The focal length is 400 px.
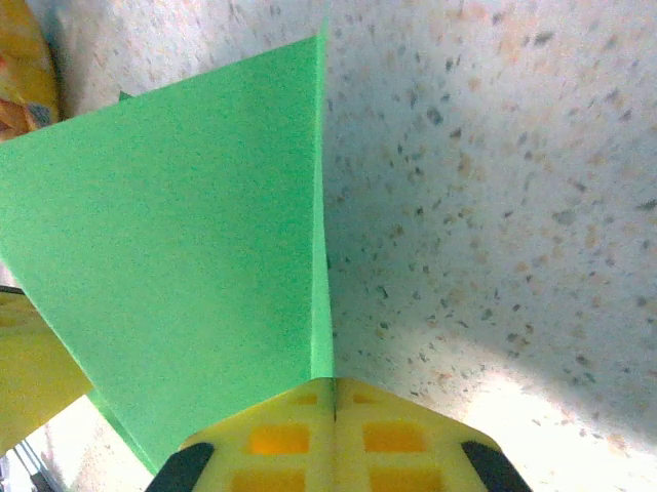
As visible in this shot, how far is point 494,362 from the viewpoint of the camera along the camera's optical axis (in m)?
0.103

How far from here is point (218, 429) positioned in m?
0.067

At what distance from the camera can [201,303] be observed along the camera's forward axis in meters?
0.096

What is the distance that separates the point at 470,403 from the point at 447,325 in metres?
0.022

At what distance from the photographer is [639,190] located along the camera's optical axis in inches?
3.14

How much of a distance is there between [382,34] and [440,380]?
3.88 inches

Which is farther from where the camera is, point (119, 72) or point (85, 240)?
point (119, 72)

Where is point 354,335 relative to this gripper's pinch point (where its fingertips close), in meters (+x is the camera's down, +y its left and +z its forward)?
(-0.007, -0.007, 0.039)

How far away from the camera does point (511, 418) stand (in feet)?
0.336

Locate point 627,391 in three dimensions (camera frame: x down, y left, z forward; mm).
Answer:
(30, -64, 86)

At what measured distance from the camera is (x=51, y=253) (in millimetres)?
80

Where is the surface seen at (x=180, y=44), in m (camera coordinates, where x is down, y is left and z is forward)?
(-0.088, 0.064, 0.171)

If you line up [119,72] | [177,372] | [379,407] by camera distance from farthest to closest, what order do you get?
[119,72] → [177,372] → [379,407]

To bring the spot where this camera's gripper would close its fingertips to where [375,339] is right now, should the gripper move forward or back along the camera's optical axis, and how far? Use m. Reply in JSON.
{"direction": "forward", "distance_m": 0.034}

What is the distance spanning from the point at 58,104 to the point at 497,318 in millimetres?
284

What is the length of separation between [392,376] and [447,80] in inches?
3.39

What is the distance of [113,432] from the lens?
284mm

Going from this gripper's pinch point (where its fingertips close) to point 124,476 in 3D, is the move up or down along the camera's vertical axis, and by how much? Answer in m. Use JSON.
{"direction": "down", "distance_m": 0.127}

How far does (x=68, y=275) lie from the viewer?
0.271 ft

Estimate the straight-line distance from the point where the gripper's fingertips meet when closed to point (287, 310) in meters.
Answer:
0.026

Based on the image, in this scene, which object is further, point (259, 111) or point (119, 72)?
point (119, 72)

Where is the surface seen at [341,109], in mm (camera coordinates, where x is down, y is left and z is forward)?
(-43, -3, 123)

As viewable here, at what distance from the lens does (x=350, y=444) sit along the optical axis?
0.063m

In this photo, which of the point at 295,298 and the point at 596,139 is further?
the point at 295,298

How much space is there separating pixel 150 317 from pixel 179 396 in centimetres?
2.6

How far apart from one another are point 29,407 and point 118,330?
0.148 ft

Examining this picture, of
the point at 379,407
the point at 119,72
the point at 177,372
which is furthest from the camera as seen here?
the point at 119,72
